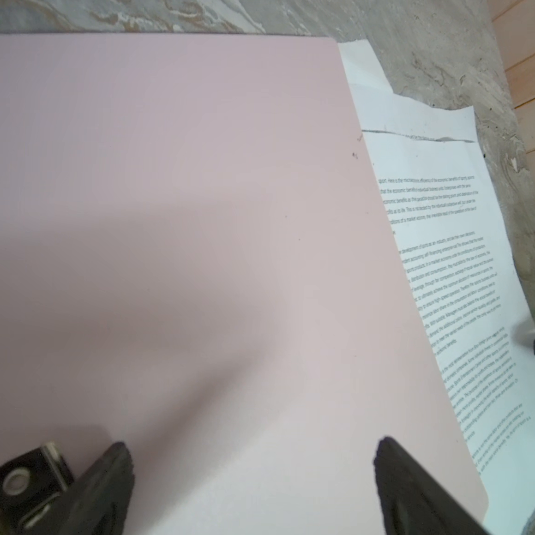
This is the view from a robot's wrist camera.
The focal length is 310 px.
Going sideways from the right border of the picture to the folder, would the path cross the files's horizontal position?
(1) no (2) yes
(2)

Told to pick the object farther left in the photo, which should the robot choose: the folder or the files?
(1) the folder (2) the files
(1)

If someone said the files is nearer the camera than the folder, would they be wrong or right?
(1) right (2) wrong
(2)

